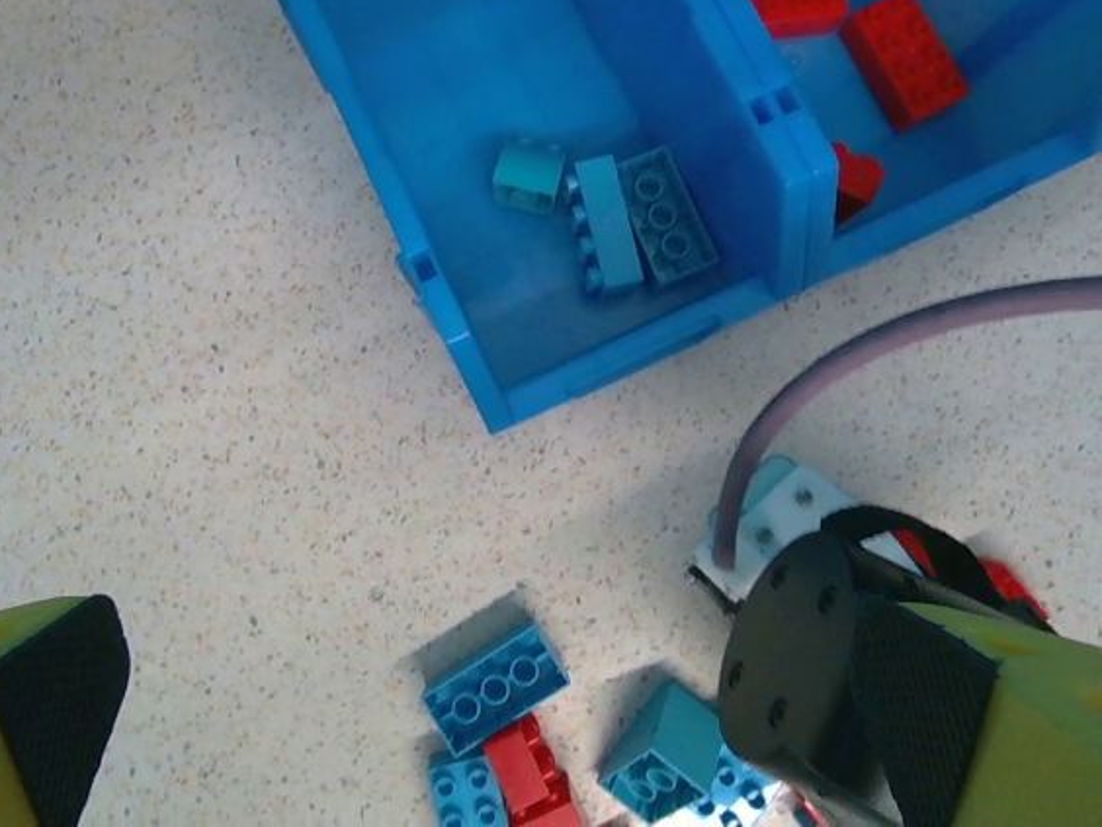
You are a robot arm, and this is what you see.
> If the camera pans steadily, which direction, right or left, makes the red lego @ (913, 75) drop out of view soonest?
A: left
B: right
A
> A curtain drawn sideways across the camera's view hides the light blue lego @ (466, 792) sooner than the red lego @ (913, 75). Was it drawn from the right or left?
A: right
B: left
B
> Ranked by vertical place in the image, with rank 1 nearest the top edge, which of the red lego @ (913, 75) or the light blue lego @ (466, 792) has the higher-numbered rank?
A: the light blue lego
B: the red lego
A
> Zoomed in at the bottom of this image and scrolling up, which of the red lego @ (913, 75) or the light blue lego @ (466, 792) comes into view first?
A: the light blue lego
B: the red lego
A
